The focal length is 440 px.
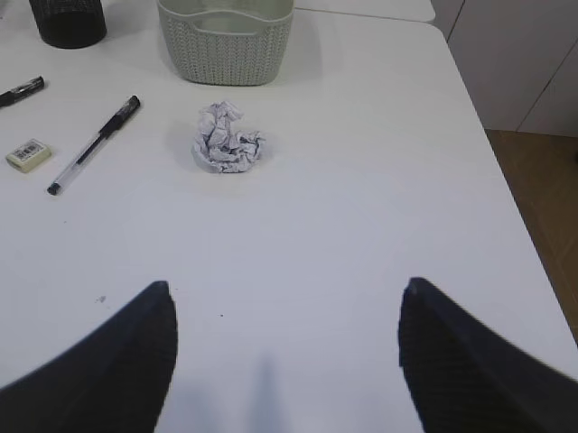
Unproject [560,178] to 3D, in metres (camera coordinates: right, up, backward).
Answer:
(0.943, 0.073, -1.563)

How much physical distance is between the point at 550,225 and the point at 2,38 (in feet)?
4.89

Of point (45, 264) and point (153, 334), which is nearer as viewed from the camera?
point (153, 334)

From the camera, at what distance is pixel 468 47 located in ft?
4.54

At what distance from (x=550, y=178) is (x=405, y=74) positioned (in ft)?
4.01

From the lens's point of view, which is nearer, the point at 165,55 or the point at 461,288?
the point at 461,288

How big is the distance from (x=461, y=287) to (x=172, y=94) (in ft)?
1.23

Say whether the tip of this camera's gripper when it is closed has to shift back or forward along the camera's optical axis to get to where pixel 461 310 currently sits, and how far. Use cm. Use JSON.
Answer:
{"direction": "back", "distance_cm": 2.4}

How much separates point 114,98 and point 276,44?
193 millimetres

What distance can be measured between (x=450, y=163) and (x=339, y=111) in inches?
5.57

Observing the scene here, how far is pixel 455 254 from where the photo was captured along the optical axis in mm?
411

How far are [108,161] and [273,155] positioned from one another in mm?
165

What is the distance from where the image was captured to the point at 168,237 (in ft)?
1.29

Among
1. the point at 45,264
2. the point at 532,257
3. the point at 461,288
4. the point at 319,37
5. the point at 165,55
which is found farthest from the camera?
the point at 319,37

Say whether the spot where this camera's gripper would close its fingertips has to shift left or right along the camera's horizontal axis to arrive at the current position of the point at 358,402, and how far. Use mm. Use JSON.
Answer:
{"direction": "right", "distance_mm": 50}

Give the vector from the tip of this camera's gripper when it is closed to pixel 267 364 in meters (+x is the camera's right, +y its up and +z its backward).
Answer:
(-0.016, -0.098, -0.209)

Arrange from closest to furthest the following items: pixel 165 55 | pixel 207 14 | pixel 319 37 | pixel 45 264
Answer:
pixel 45 264 < pixel 207 14 < pixel 165 55 < pixel 319 37

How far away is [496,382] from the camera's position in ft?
0.23

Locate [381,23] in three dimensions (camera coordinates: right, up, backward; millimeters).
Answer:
(138, 269, -681)

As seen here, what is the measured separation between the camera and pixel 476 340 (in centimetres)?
8.5

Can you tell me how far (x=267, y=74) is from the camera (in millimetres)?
532

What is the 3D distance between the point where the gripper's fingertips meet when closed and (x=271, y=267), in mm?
265

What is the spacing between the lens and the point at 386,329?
35.8cm

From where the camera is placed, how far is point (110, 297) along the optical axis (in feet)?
1.15

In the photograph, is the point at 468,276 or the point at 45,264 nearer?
the point at 45,264

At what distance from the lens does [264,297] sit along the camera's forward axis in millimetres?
365

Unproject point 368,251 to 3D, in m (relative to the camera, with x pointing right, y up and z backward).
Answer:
(0.070, -0.048, -0.404)
